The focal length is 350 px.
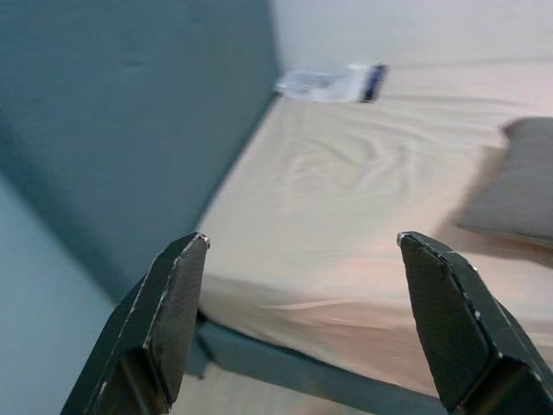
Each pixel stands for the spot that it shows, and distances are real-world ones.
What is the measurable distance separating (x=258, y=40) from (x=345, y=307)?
72.5cm

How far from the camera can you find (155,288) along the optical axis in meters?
0.078

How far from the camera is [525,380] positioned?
0.205ft

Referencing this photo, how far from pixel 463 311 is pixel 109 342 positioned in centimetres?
7.2

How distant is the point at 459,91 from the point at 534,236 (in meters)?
0.574

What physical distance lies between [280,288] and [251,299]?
0.058 meters

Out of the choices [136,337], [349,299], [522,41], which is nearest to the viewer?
[136,337]

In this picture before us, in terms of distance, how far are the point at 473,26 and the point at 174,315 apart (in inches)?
44.53

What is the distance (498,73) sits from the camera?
2.988ft

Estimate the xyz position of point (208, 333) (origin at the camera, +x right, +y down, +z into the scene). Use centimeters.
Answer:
(-14.5, 26.1, 71.7)

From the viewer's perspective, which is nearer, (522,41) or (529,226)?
(529,226)

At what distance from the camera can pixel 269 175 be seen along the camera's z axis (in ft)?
2.615

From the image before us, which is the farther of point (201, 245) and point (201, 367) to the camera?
point (201, 367)

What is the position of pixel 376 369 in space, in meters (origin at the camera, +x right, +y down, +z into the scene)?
(0.150, 0.258, 0.551)

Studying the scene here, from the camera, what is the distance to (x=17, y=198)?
466 millimetres

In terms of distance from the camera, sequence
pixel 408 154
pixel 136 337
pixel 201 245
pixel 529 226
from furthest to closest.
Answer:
pixel 408 154 > pixel 529 226 > pixel 201 245 > pixel 136 337

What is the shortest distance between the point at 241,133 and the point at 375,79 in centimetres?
43.3

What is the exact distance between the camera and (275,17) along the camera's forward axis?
3.347 ft

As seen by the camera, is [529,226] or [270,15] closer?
[529,226]

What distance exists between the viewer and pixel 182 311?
0.086 metres

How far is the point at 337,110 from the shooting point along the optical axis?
3.092 feet

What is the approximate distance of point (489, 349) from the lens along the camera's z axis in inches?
2.61

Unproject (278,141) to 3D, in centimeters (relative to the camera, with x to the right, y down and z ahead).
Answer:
(-0.4, -15.7, 88.4)
